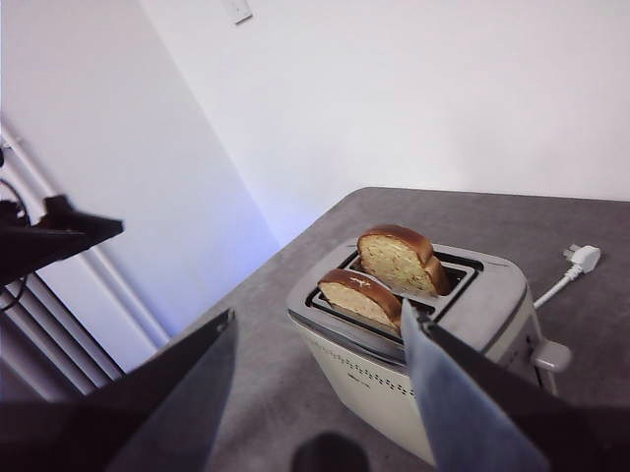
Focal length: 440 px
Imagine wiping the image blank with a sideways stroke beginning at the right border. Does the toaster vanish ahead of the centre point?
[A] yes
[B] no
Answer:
A
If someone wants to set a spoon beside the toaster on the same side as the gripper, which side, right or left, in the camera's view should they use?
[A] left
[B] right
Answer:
A
